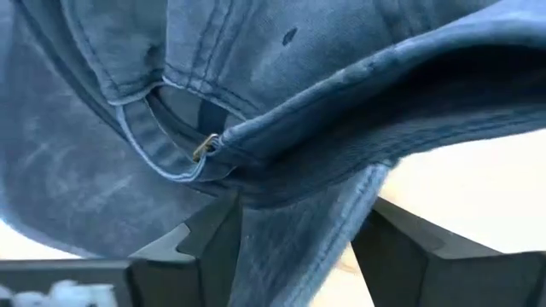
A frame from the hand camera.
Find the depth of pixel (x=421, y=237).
2.5 in
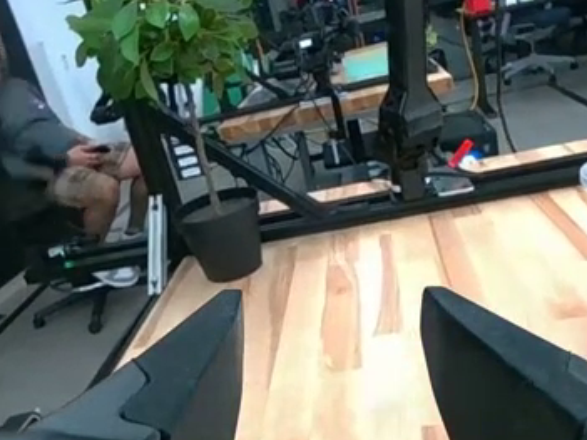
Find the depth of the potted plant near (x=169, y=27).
21.5 in
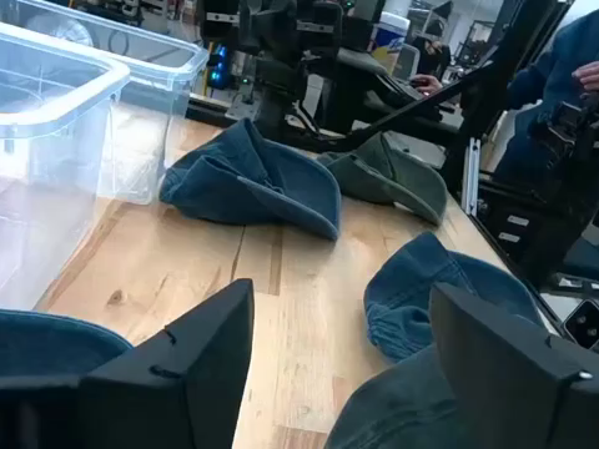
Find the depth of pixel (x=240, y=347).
3.5 in
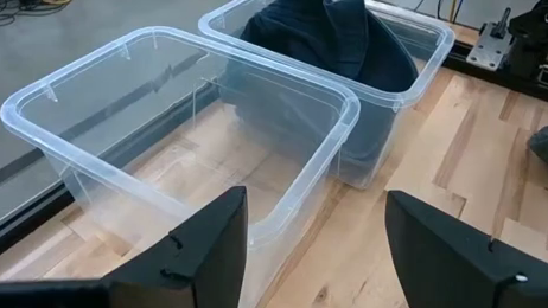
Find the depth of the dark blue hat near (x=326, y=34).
18.0 in
